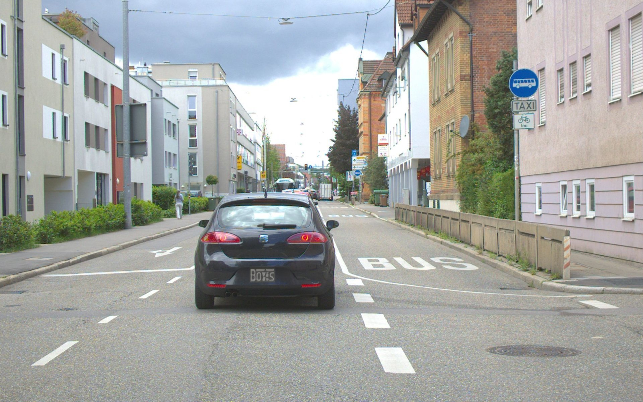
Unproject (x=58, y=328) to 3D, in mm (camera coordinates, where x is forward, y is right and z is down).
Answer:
(12635, -2872, 1442)

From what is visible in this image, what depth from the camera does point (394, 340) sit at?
11.6m

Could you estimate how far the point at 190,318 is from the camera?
13513mm

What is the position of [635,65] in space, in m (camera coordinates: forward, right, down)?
(20.62, 5.68, -2.35)

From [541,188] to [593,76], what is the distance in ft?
20.8

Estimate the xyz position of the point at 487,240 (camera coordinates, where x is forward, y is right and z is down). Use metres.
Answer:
(27.50, 4.02, 1.03)

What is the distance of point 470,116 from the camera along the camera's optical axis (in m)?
43.2

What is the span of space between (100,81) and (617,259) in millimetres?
46471

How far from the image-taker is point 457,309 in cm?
1461

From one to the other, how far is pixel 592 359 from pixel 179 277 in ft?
38.3

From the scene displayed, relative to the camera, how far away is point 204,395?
27.3 ft

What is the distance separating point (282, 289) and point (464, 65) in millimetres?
32748

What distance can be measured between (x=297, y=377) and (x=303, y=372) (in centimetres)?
29

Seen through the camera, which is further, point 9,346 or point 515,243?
point 515,243

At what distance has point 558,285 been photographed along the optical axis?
17.8 meters

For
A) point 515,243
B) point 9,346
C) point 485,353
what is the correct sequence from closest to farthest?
point 485,353
point 9,346
point 515,243

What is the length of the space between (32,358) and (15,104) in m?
38.0

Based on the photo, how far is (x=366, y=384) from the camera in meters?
9.05

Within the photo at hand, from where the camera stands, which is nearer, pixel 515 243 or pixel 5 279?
pixel 5 279

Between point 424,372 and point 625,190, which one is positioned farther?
point 625,190

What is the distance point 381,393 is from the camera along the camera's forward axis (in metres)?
8.61

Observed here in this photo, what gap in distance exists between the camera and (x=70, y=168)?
56.6m

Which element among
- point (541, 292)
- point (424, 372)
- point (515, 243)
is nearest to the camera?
point (424, 372)
